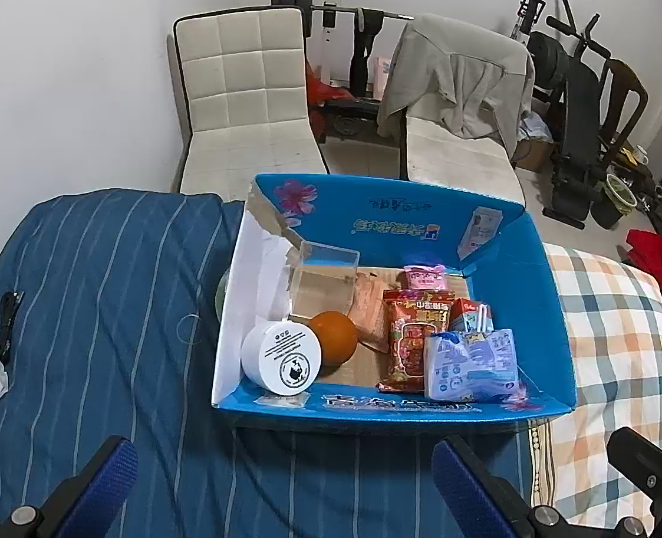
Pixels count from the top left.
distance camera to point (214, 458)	0.309m
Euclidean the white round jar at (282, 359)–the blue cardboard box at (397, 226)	0.212m
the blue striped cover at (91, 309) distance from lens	0.379m
